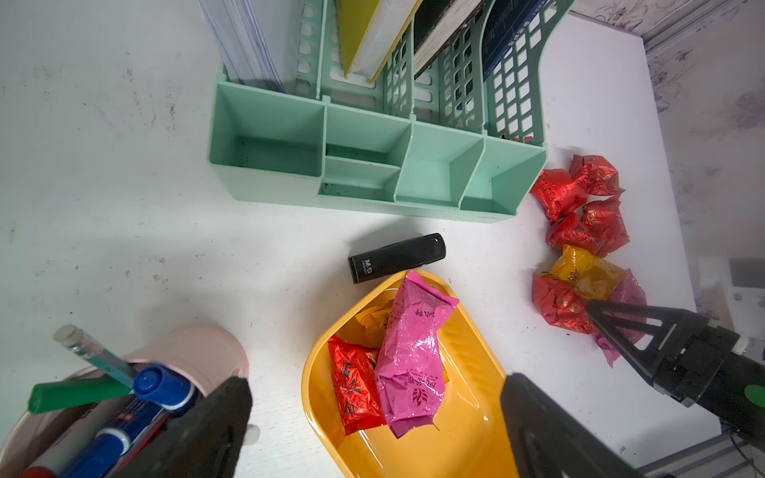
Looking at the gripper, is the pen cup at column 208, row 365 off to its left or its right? left
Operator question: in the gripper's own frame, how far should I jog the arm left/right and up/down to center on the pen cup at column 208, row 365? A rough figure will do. left: 11 cm and down: 6 cm
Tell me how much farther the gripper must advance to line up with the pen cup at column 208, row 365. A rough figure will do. ~6 cm
